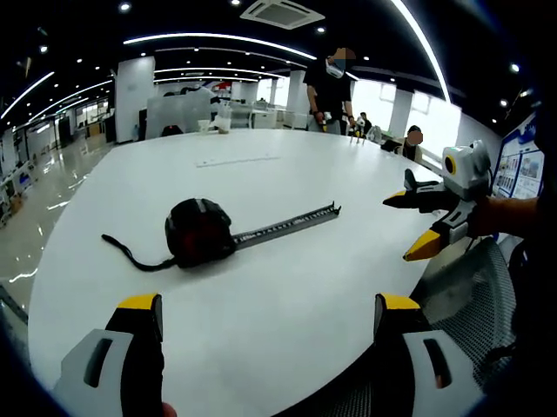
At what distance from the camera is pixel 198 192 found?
400mm

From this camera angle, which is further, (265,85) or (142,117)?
(265,85)

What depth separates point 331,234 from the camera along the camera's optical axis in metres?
0.330

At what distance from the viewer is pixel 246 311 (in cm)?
19.4

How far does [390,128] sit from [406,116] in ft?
2.320

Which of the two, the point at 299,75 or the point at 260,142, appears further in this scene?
the point at 299,75

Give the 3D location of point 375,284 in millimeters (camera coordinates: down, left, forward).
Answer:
(113, -156, 238)

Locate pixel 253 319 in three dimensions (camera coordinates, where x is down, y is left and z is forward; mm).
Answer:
(125, 24, 186)

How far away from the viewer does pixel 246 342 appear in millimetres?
161

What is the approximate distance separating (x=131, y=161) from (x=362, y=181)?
88.7 centimetres

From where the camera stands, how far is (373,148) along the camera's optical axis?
1.349 meters

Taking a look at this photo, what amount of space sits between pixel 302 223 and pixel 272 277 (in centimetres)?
12.5

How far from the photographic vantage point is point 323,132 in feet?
5.051

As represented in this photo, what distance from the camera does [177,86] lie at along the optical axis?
480.5cm

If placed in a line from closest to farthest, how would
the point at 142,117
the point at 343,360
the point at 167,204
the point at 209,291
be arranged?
the point at 343,360 < the point at 209,291 < the point at 167,204 < the point at 142,117

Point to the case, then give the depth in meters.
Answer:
(198,231), 0.200 meters

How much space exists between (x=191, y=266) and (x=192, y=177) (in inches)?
12.36

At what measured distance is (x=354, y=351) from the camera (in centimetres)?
15.3
